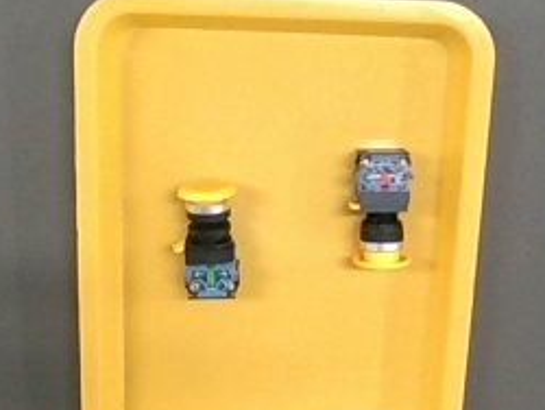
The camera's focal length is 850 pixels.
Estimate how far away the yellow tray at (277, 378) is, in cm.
56.4
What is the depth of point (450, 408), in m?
0.590
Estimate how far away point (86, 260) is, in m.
0.566
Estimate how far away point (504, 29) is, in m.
0.554
